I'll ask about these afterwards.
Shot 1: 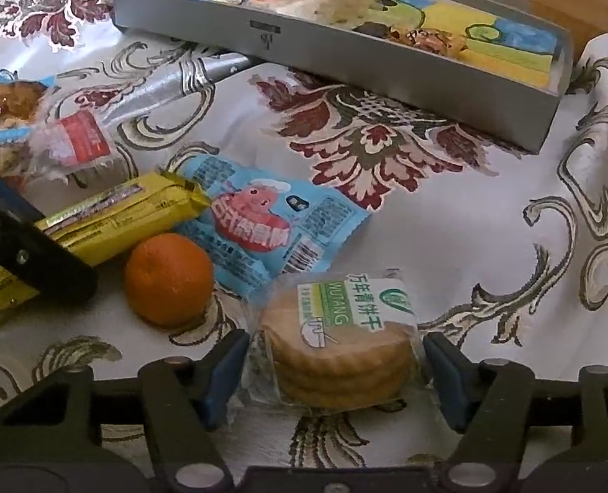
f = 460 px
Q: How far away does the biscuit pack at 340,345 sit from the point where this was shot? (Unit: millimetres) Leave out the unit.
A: 119
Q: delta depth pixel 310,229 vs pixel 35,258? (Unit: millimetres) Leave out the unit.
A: 62
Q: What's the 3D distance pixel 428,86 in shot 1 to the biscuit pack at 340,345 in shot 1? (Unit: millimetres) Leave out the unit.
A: 176
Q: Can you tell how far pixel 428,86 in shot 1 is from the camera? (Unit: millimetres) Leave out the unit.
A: 239
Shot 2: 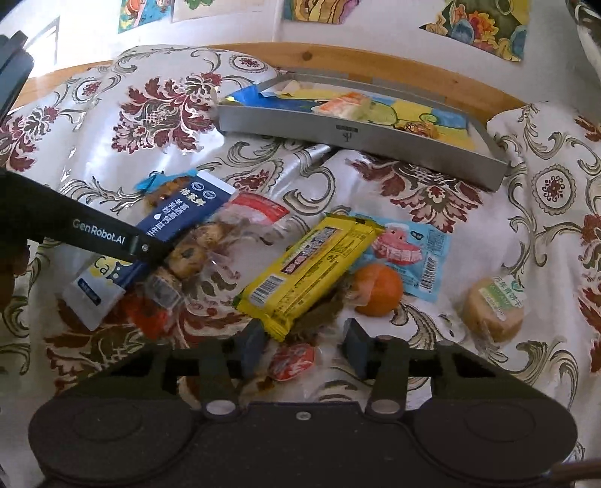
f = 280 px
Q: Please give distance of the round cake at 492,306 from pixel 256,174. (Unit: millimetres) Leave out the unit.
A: 242
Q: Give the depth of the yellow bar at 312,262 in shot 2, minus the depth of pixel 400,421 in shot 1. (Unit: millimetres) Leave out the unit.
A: 51
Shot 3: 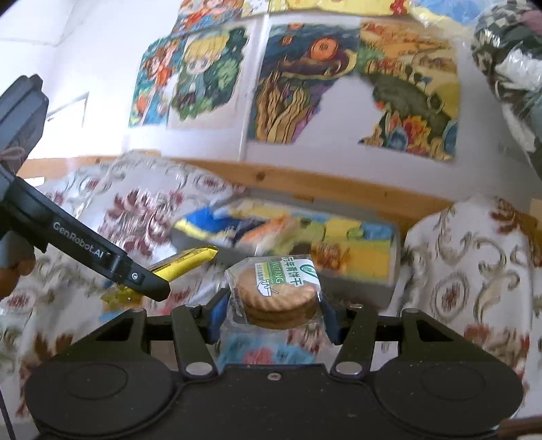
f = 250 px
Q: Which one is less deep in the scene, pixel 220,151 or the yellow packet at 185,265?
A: yellow packet at 185,265
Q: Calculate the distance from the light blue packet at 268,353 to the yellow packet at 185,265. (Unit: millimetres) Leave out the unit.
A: 123
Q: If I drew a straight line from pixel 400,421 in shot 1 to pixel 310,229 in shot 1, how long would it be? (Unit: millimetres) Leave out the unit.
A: 94
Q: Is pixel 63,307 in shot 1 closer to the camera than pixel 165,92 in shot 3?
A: yes
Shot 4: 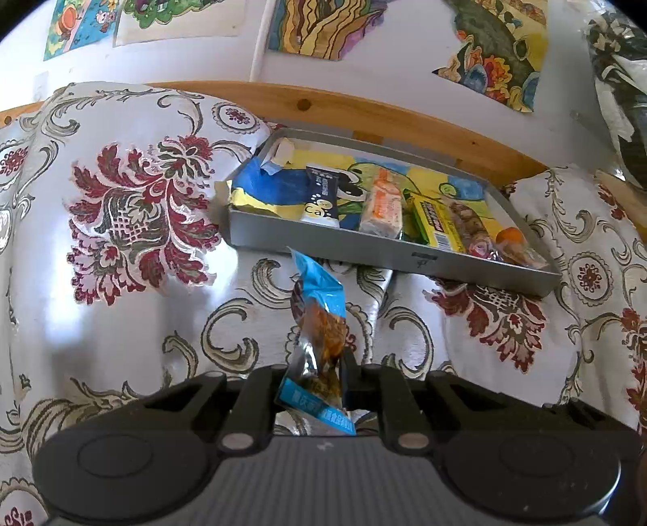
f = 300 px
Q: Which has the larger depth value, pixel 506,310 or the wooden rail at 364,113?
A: wooden rail at 364,113
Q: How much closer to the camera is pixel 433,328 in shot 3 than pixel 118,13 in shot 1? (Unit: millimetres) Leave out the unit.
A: 264
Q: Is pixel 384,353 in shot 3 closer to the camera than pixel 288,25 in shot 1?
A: yes
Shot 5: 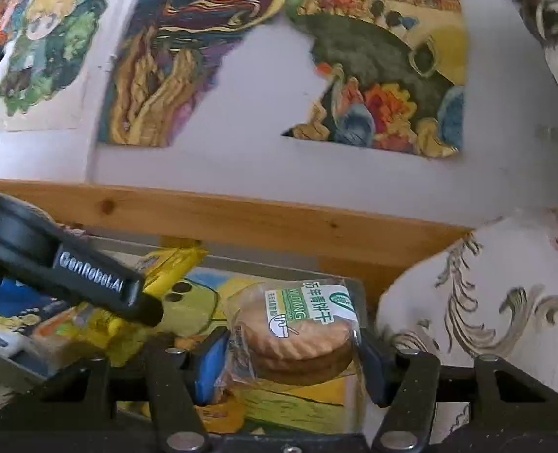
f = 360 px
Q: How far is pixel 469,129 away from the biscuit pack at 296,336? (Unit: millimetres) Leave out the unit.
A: 435
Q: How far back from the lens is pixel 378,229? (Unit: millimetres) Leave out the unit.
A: 383
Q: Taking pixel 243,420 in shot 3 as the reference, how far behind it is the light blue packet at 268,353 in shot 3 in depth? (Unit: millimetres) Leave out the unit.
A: 196
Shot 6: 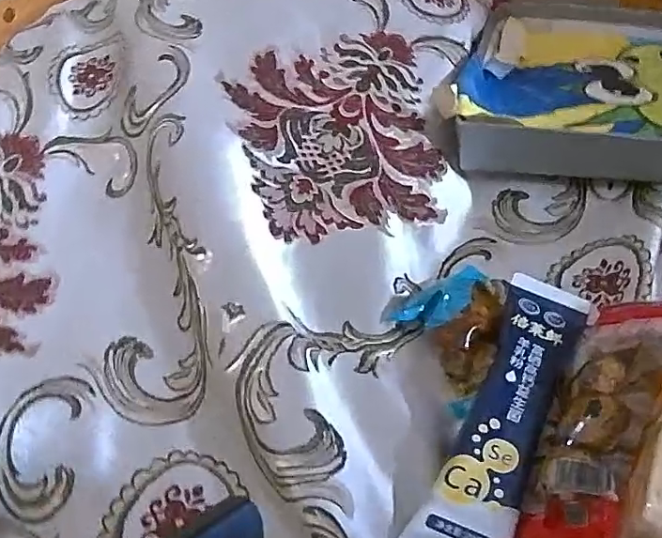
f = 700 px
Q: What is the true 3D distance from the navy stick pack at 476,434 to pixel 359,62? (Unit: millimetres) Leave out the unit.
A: 289
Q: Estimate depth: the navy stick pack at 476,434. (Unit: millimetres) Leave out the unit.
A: 287
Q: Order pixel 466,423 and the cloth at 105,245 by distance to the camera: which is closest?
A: pixel 466,423
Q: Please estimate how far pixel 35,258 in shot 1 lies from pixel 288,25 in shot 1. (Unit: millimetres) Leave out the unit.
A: 202
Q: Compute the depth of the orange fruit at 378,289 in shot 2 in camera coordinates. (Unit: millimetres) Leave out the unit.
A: 179
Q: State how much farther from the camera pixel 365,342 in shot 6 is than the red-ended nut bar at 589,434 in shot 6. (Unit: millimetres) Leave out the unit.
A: 81
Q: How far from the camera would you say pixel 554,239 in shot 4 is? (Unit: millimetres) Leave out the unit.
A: 305
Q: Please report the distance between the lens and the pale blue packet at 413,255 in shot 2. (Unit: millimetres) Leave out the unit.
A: 211
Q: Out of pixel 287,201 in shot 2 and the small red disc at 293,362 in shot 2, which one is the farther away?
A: pixel 287,201 in shot 2
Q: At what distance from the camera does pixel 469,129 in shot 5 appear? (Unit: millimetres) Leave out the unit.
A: 431
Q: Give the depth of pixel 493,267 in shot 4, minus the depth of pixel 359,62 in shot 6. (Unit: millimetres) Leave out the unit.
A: -225
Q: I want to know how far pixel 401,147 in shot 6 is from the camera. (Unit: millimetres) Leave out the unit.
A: 440
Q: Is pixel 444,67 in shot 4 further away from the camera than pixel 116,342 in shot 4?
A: yes
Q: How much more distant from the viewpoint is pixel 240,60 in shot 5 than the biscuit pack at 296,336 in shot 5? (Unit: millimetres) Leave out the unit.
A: 353
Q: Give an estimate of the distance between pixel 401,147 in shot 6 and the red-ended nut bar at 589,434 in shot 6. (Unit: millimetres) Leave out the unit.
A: 232
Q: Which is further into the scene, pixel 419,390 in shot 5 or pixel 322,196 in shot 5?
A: pixel 322,196 in shot 5
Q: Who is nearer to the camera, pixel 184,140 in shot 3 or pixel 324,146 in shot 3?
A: pixel 324,146 in shot 3
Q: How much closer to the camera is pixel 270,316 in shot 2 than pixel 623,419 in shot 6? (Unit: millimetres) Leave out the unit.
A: 105
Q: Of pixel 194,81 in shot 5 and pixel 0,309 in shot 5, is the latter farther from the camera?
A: no
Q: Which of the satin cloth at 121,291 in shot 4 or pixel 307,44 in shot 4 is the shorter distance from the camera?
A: satin cloth at 121,291 in shot 4
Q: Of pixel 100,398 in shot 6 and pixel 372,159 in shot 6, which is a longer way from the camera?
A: pixel 372,159 in shot 6
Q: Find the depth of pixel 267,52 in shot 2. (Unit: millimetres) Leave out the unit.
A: 439
